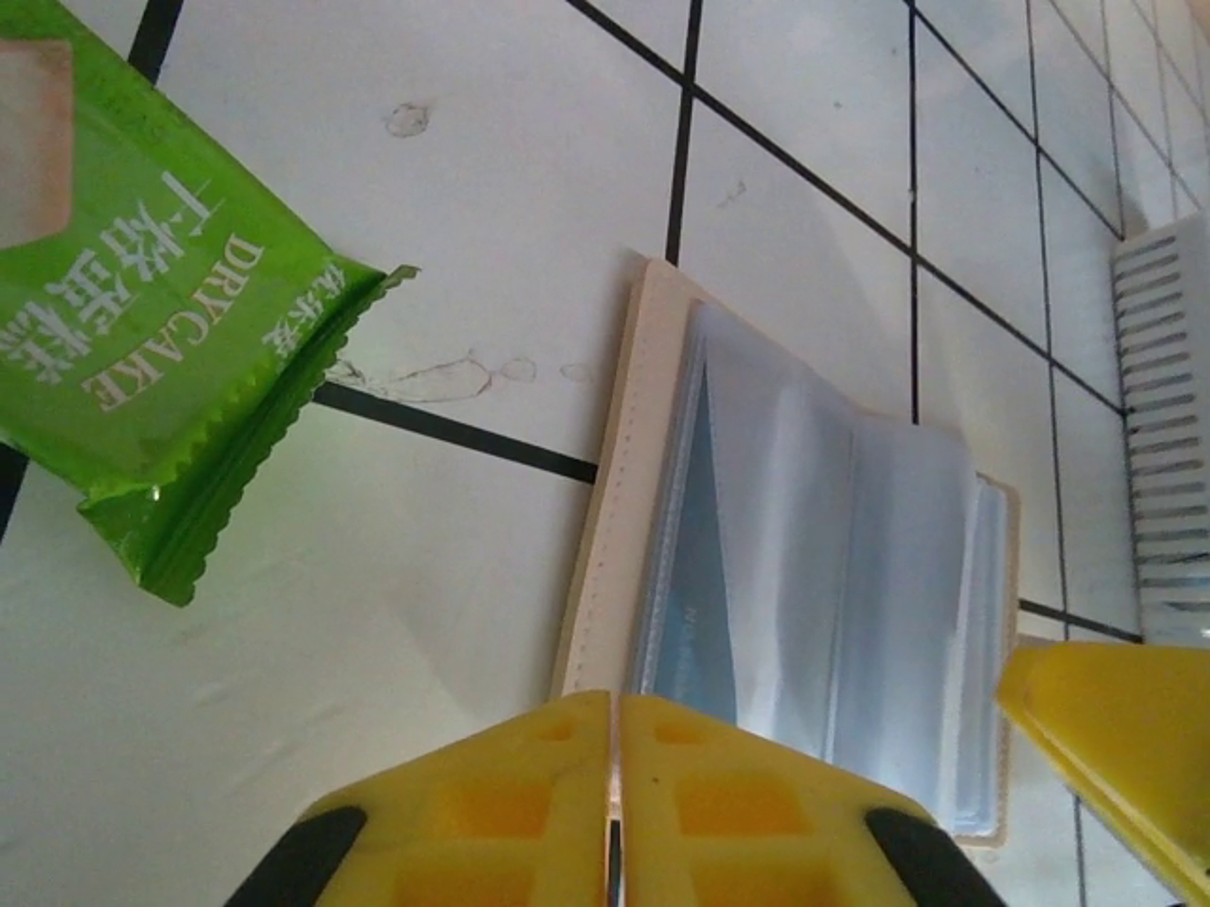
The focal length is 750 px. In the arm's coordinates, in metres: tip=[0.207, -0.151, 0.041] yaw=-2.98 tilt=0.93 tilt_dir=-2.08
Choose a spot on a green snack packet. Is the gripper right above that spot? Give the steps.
Green snack packet: pixel (152, 361)
Going straight down, the gripper lands at: (473, 706)
Offset right in the picture ≈ -0.053 m
Offset up in the picture ≈ 0.042 m
Picture right, in the arm's axes = (cos(yaw), sin(yaw)) = (cos(-2.98), sin(-2.98)) = (-0.987, -0.161)
Picture up, in the arm's axes = (-sin(yaw), cos(yaw)) = (0.161, -0.987)
Move = offset right × picture right + offset up × picture up = -0.053 × (-0.987, -0.161) + 0.042 × (0.161, -0.987) = (0.059, -0.033) m
Goal = tip + move = (0.207, -0.151) + (0.059, -0.033) = (0.266, -0.184) m
Distance to move = √(0.059² + (-0.033)²) = 0.068 m
Lined up (within 0.02 m)? 0.068 ≥ 0.02, so no
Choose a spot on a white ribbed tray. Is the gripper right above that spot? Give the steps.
White ribbed tray: pixel (1163, 416)
Going straight down, the gripper lands at: (473, 706)
Offset right in the picture ≈ 0.317 m
Offset up in the picture ≈ 0.098 m
Picture right, in the arm's axes = (cos(yaw), sin(yaw)) = (cos(-2.98), sin(-2.98)) = (-0.987, -0.161)
Picture up, in the arm's axes = (-sin(yaw), cos(yaw)) = (0.161, -0.987)
Move = offset right × picture right + offset up × picture up = 0.317 × (-0.987, -0.161) + 0.098 × (0.161, -0.987) = (-0.297, -0.148) m
Goal = tip + move = (0.207, -0.151) + (-0.297, -0.148) = (-0.090, -0.299) m
Distance to move = √((-0.297)² + (-0.148)²) = 0.332 m
Lined up (within 0.02 m)? 0.332 ≥ 0.02, so no
